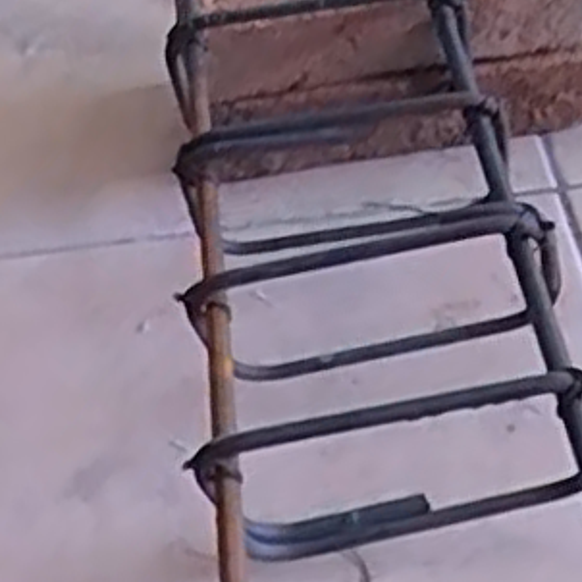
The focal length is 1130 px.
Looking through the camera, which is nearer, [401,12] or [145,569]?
[145,569]

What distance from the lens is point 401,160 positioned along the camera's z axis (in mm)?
601

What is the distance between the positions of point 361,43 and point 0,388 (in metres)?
0.234

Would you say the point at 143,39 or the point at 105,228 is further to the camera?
the point at 143,39

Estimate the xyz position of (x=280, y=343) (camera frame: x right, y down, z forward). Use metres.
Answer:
(-0.005, 0.024, 0.531)

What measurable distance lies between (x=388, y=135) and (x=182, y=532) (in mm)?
236

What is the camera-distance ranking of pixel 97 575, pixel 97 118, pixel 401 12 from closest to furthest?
pixel 97 575
pixel 401 12
pixel 97 118

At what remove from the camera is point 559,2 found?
544 millimetres

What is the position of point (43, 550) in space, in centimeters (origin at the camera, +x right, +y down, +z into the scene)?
(-9.7, 10.1, 46.6)

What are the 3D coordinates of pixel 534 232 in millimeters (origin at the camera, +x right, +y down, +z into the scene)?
(91, -22, 419)

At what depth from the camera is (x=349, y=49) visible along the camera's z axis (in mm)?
550

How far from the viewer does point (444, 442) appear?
0.479m

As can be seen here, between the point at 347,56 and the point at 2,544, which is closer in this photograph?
the point at 2,544

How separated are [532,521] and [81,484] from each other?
18.5 cm

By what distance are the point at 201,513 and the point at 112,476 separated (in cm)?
4.3

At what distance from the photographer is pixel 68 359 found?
539 mm

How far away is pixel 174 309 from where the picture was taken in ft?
1.768

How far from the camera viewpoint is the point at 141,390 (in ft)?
1.712

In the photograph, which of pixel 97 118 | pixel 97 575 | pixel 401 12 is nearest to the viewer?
pixel 97 575

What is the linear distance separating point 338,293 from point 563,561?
0.552 ft

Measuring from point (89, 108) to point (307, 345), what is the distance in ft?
0.757

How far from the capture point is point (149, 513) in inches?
18.75

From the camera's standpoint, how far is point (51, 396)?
0.525 m
